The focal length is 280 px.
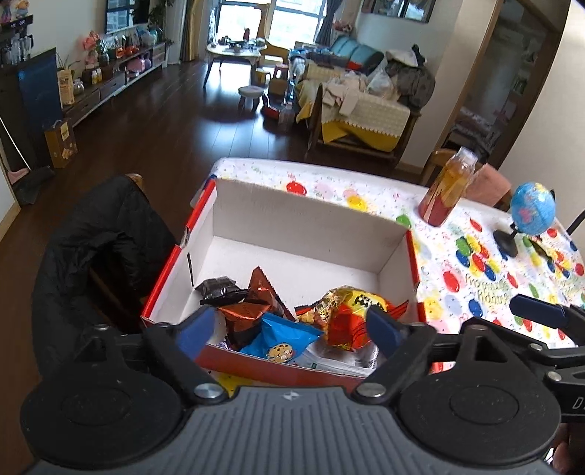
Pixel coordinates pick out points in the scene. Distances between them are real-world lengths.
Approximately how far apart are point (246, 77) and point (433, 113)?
8.398 feet

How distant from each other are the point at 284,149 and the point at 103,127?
5.481 feet

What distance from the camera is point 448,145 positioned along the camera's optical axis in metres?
3.01

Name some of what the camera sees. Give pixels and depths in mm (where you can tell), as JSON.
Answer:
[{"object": "small globe", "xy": [533, 208]}, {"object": "red-edged cardboard box", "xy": [307, 232], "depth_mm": 396}, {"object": "black packet", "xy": [218, 290], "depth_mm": 300}, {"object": "yellow-and-red bag", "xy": [353, 310], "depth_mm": 274}, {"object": "copper-brown packet", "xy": [253, 307], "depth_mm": 291}, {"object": "blue cookie packet", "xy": [280, 337], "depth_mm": 255}]

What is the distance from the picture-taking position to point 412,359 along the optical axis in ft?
0.23

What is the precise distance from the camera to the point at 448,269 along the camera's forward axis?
0.49 m

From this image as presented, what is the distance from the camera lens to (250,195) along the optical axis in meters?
0.36

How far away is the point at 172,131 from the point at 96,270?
6.466 ft

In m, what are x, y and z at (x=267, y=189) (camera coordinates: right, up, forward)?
(-0.032, 0.062, 0.356)

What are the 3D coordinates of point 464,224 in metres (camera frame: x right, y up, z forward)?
(0.442, 0.034, 0.616)

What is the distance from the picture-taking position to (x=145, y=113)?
2.19 m

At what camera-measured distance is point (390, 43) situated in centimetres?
235.5

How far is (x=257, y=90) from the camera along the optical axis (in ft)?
8.47

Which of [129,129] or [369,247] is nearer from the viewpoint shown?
[369,247]

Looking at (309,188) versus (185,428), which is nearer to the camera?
(185,428)

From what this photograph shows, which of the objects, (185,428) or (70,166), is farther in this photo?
(70,166)

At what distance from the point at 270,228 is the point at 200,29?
4.80m

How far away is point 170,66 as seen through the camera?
3.44 m
